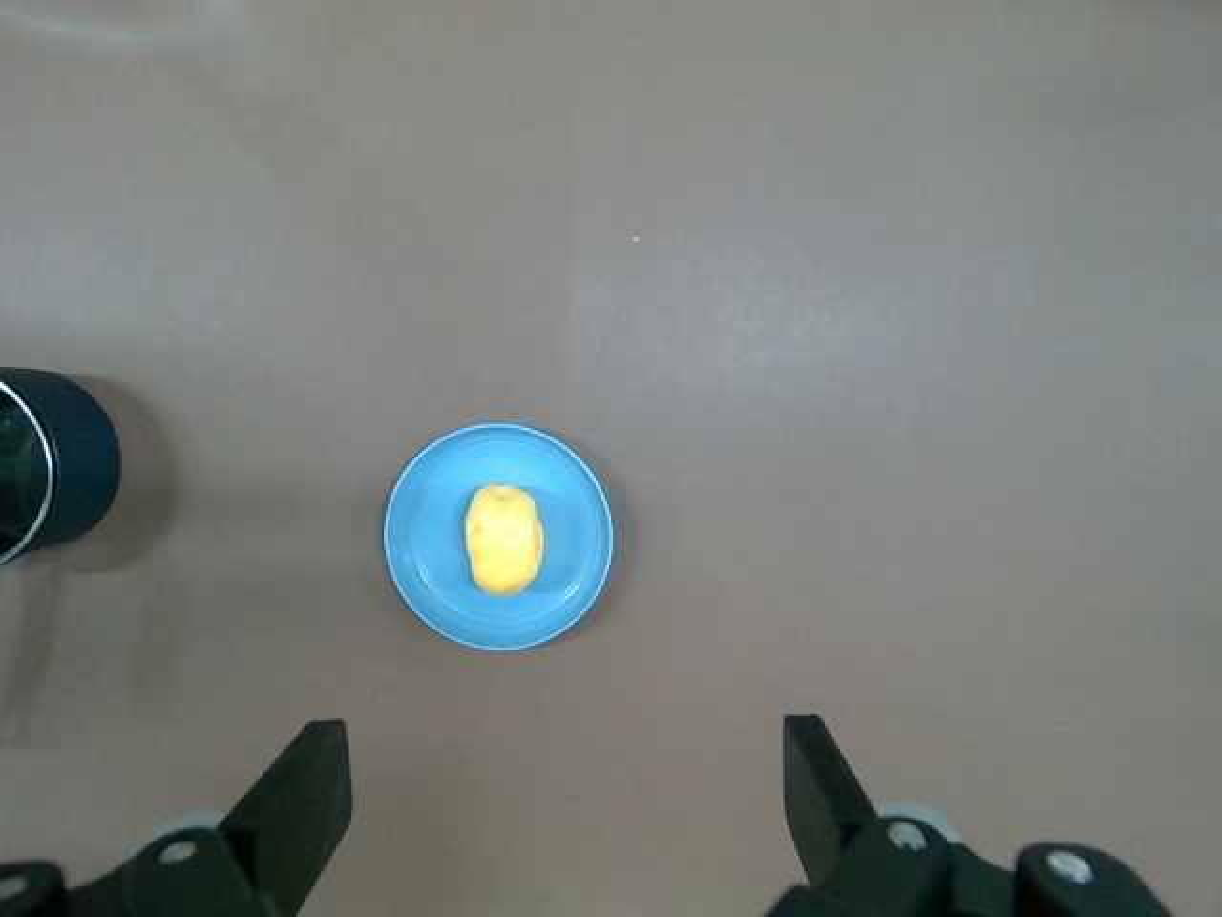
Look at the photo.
[request] Which of the two, the potato or the plate located at (575, 518), is wider in reality?
[reply] The plate.
[request] Relative to the potato located at (506, 541), how far left/right, up/down and forward/back is the plate located at (575, 518), using the camera's directions? Measure in m. Round it.
[reply] 0.05 metres to the right, 0.02 metres up, 0.04 metres forward.
